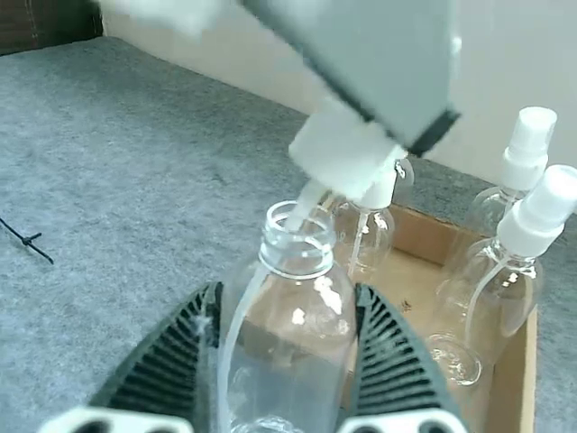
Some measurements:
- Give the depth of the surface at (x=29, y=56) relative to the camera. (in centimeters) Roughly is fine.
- 58 centimeters
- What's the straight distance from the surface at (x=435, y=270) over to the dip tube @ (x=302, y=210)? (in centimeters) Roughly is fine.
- 25 centimeters
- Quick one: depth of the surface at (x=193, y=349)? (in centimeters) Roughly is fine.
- 10 centimeters
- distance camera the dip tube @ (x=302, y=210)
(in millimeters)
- 99 millimeters
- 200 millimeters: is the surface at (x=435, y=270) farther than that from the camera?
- Yes
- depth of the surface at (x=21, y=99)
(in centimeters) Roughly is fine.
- 48 centimeters
